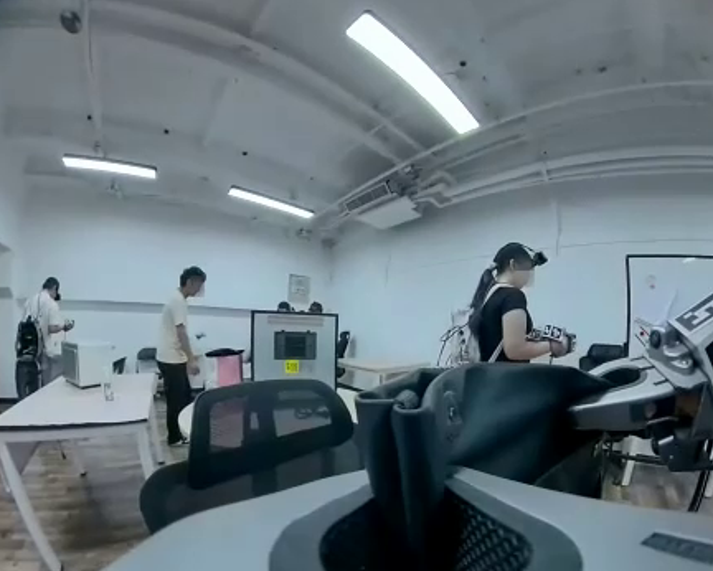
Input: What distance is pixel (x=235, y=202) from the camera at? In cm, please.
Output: 451.9 centimetres
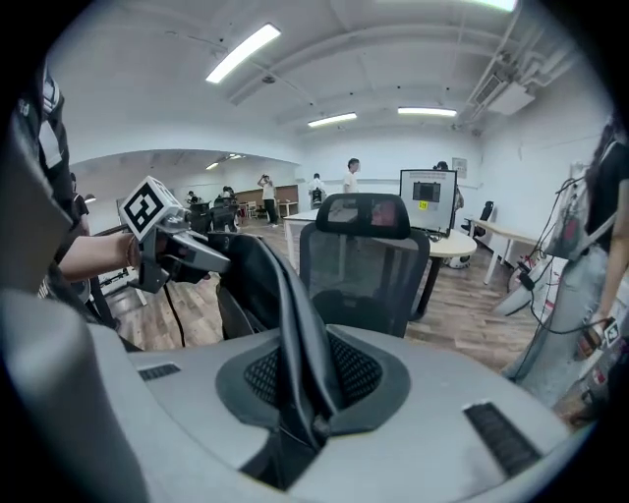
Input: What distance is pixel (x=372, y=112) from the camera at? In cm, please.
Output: 306.9 centimetres
